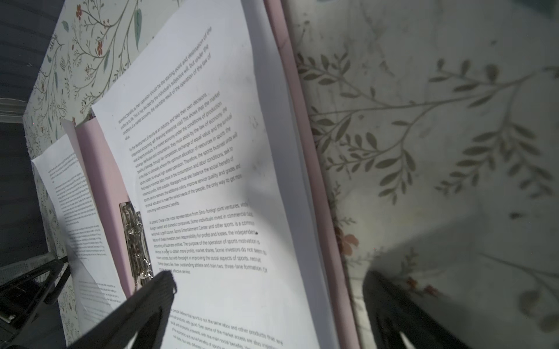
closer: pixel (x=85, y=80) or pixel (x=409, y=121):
pixel (x=409, y=121)
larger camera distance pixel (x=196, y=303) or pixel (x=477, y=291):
pixel (x=196, y=303)
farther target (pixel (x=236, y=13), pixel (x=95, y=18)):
pixel (x=95, y=18)
